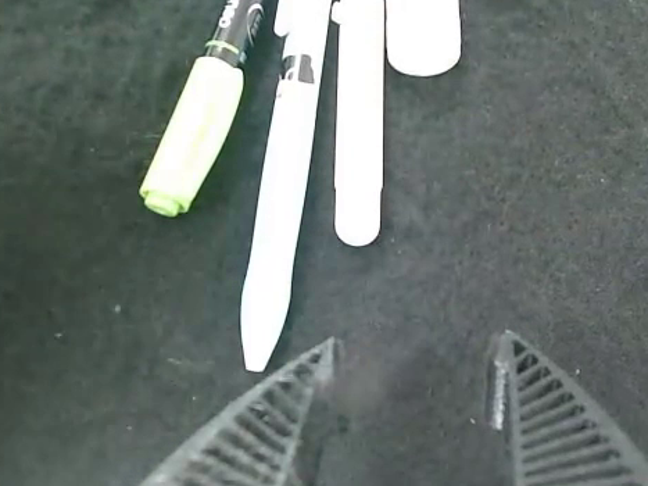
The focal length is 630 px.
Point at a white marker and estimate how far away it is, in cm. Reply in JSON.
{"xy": [421, 3], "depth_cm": 17.0}
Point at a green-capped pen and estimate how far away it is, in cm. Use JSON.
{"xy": [192, 128], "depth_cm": 15.6}
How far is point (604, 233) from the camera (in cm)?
17.7
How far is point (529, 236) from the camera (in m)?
0.17
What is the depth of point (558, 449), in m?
0.10
